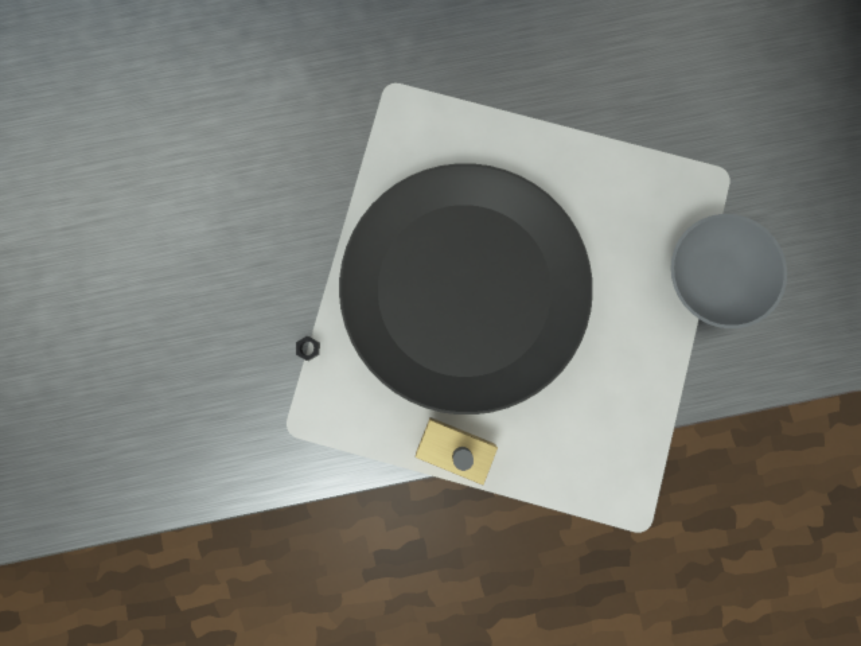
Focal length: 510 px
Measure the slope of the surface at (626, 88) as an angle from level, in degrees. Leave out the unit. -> 0
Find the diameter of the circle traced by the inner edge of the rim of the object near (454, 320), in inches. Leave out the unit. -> 9
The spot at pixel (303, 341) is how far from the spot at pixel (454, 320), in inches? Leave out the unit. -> 5
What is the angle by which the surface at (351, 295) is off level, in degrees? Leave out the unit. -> 34
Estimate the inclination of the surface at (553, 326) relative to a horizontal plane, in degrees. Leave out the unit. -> 29
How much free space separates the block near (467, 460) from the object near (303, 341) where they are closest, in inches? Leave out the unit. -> 4
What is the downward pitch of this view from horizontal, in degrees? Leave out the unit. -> 85
